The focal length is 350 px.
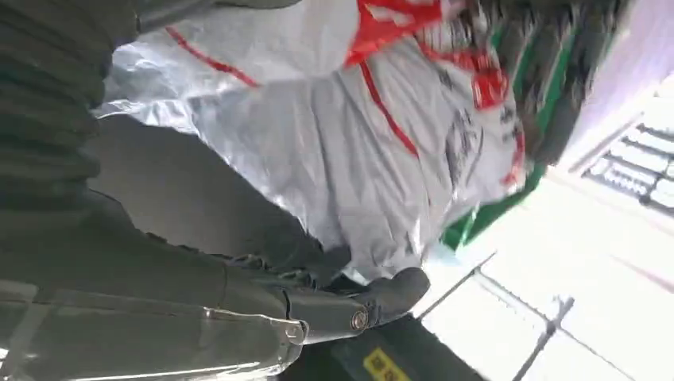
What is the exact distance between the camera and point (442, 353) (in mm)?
311

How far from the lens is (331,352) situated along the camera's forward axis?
305 millimetres

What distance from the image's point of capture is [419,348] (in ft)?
1.032

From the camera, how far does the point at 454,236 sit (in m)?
0.467

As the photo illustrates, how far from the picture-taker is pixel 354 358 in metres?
0.303

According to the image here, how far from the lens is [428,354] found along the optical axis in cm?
31.1

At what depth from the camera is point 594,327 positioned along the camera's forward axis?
3327 millimetres

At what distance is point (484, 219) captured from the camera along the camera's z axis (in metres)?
0.526
